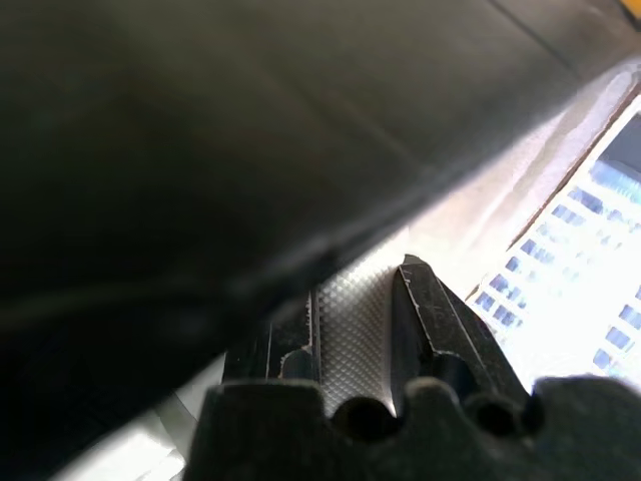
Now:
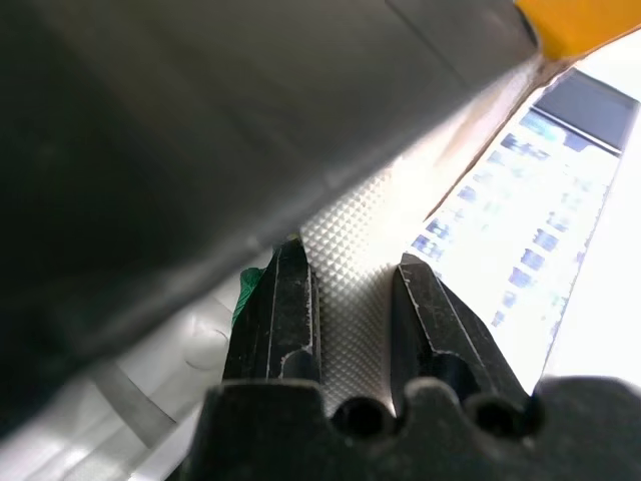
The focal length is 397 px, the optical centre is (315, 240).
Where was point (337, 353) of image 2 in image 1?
moved
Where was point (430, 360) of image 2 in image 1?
on the gripper
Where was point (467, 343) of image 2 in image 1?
on the gripper
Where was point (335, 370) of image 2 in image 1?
moved
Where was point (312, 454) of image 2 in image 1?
on the gripper
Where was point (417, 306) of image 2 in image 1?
on the gripper
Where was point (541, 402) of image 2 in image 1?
on the gripper
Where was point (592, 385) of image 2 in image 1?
on the gripper
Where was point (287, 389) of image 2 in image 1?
on the gripper
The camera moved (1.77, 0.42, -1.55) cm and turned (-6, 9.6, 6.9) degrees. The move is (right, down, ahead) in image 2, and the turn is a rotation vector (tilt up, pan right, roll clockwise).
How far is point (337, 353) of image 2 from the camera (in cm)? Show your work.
Match in image 1: it moved, so can't triangulate
Depth by eye ≈ 8.1 cm
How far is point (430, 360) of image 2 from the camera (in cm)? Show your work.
Match in image 1: it moves with the camera, so can't triangulate
Depth by eye ≈ 6.5 cm
